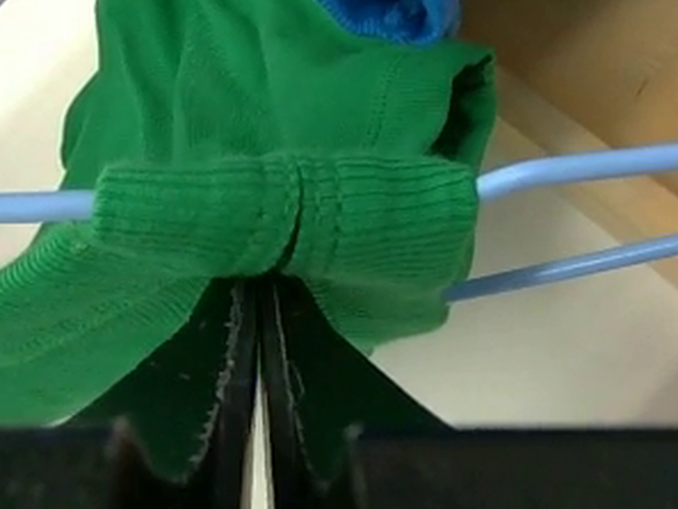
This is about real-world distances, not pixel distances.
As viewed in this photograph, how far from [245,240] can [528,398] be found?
26.4 centimetres

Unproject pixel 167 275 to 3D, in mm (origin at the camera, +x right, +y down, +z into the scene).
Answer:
(-26, 3, 134)

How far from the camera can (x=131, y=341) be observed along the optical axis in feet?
0.585

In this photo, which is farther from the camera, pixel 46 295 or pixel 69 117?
pixel 69 117

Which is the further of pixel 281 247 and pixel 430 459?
pixel 281 247

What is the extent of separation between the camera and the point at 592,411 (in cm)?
34.5

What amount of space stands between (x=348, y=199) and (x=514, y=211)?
0.281m

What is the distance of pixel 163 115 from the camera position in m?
0.430

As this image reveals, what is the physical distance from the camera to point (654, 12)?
384 millimetres

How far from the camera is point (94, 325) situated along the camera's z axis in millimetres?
168

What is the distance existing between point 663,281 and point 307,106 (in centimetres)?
16.0

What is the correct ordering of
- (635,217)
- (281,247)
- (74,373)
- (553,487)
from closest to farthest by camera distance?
(553,487), (281,247), (74,373), (635,217)

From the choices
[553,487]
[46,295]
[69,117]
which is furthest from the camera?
[69,117]

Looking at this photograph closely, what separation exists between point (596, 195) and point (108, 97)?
0.863 ft

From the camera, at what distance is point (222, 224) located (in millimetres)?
110

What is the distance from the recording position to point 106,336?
17.4 centimetres

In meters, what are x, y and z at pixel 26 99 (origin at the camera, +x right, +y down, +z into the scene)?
(-0.199, -0.098, 0.549)

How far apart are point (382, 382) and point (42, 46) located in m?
0.531

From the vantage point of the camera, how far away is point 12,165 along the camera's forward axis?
0.532m

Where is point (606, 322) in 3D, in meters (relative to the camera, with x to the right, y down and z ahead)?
(0.101, 0.025, 0.354)

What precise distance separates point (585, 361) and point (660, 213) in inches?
2.83

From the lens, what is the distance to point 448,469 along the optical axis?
0.035 m
